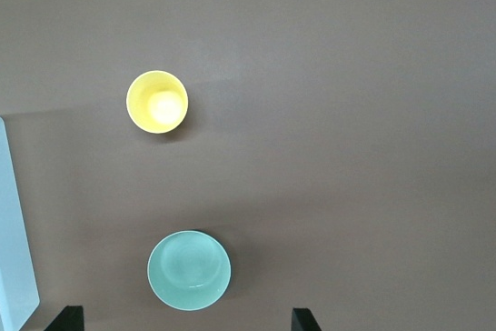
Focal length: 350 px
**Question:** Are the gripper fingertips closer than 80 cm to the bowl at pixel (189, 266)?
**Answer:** Yes

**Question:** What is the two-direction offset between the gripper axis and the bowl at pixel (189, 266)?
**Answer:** Left: 2.5 cm and down: 10.6 cm

